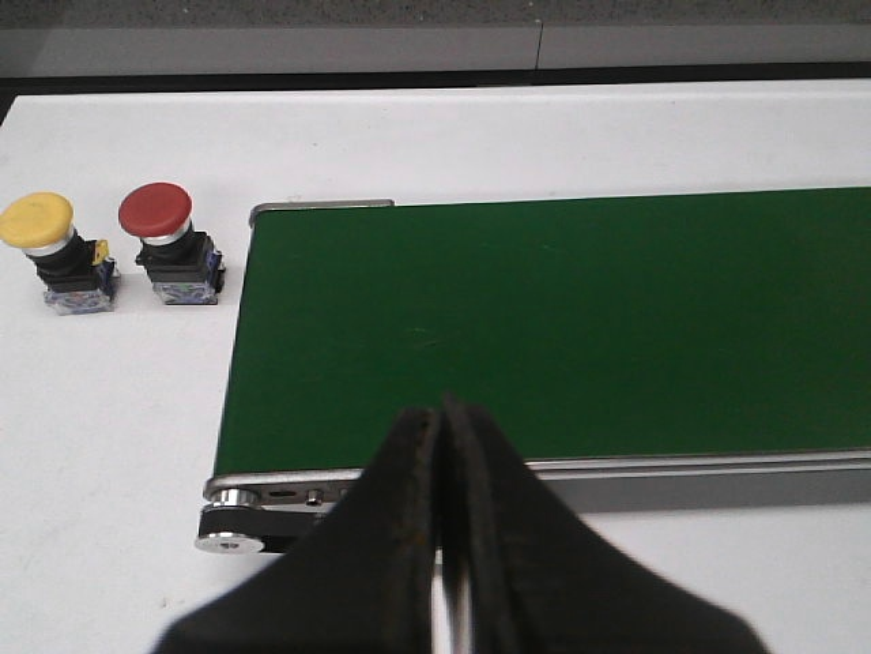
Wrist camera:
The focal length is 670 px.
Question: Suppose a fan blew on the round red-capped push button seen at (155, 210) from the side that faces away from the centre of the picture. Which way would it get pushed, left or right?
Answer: right

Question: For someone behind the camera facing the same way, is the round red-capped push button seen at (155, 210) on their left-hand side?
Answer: yes

